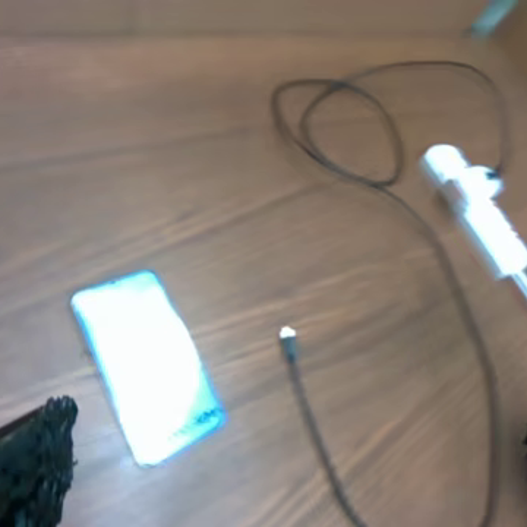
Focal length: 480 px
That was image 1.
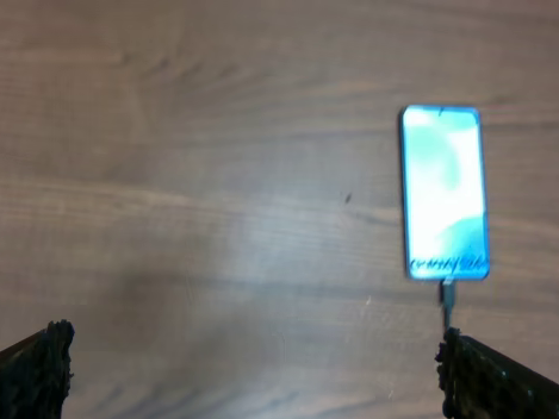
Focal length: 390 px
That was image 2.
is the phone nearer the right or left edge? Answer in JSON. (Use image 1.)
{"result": "left"}

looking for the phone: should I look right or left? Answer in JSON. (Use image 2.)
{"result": "right"}

